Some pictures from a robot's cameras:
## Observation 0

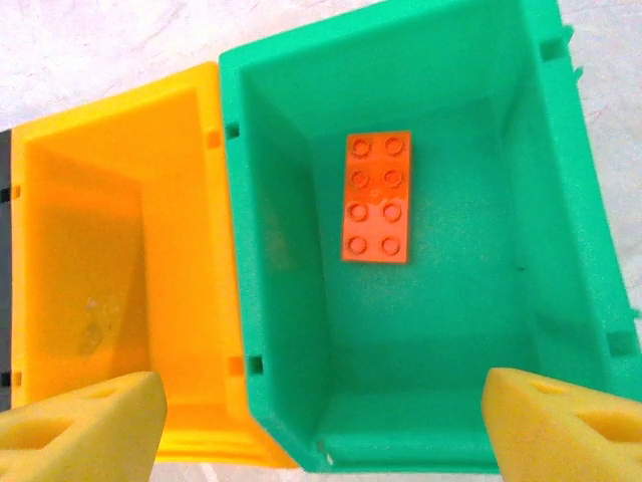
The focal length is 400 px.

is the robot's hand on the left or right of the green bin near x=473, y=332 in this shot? left
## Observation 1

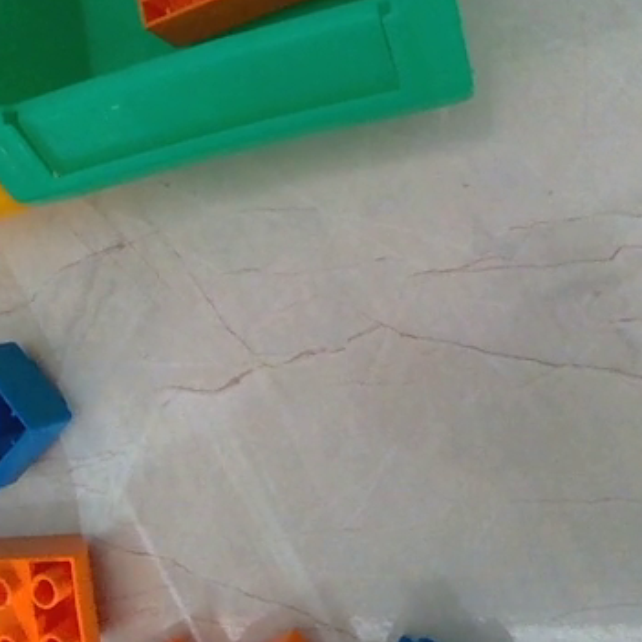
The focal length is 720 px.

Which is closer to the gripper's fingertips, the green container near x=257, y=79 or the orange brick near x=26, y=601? green container
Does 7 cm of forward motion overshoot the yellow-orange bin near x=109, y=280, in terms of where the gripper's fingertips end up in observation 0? no
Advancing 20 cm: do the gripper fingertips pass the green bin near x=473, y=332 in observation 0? yes
